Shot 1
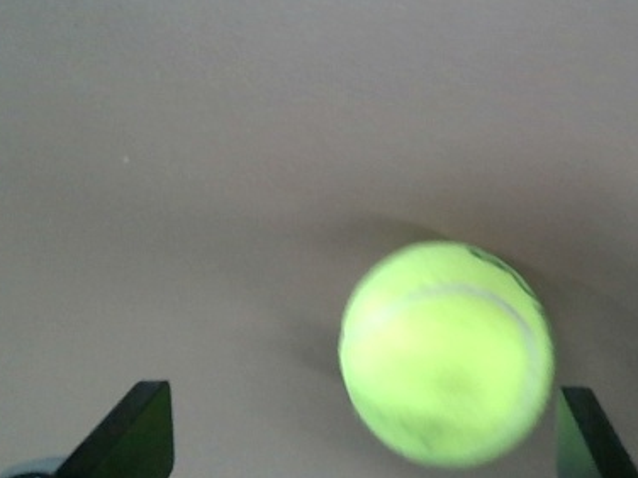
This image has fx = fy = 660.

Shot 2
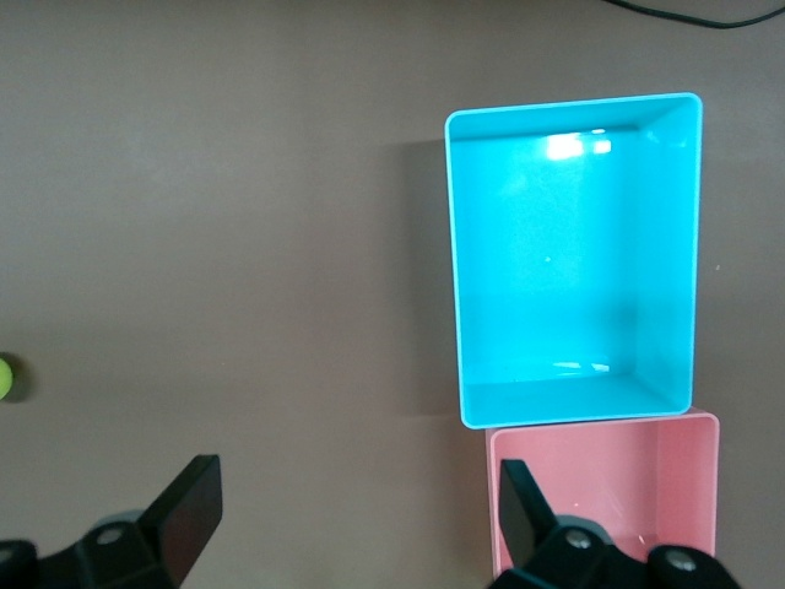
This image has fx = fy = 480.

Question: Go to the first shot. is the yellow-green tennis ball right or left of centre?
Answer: right

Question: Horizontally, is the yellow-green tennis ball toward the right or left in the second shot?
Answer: left

